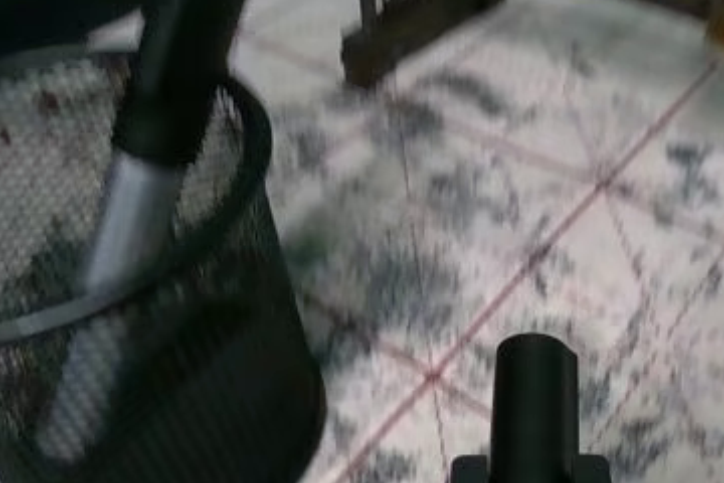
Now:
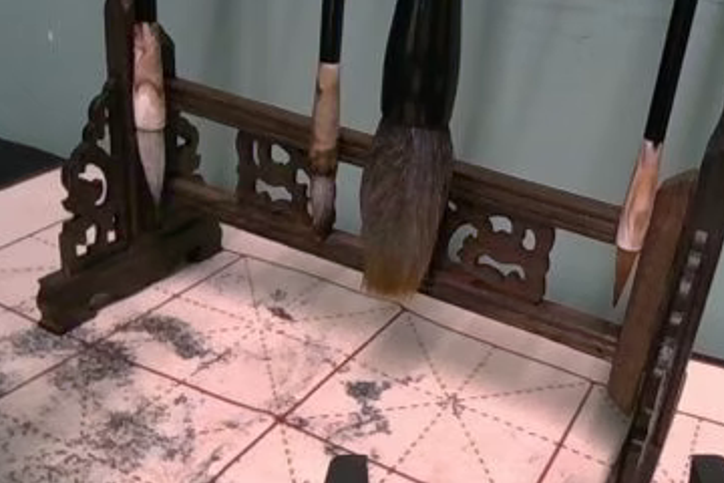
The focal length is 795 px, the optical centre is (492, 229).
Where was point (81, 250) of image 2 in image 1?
[379, 1]
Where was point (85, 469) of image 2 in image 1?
[420, 230]
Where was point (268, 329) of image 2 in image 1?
[571, 85]
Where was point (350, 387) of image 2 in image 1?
[671, 150]
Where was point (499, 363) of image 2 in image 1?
out of view
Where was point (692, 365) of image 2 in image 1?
out of view
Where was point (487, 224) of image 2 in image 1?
out of view
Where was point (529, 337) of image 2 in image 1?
out of view
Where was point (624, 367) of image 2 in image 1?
out of view
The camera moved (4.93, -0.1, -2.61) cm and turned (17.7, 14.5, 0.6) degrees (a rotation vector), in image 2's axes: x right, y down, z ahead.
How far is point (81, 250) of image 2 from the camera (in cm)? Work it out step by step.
Same point in image 1: (379, 1)
Lens distortion: small
Corrected for the turn = (379, 1) rotated by (-17.7, -14.5, -0.6) degrees = (168, 249)
Disparity in x = 168 - 81 = 87 px
Pixels from centre = 168 - 492 = -324 px
Depth = (focal length * move right - pixels from centre * move ahead) / disparity = (795 * 4.93 - (-324) * (-2.61)) / 87 = (3919.35 - 845.64) / 87 = 3073.71 / 87 = 35.3 cm
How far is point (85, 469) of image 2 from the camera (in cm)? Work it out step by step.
Same point in image 1: (420, 230)
Lens distortion: small
Corrected for the turn = (420, 230) rotated by (-17.7, -14.5, -0.6) degrees = (198, 495)
Disparity in x = 198 - 85 = 113 px
Pixels from centre = 198 - 492 = -294 px
Depth = (focal length * move right - pixels from centre * move ahead) / disparity = (795 * 4.93 - (-294) * (-2.61)) / 113 = (3919.35 - 767.34) / 113 = 3152.01 / 113 = 27.9 cm
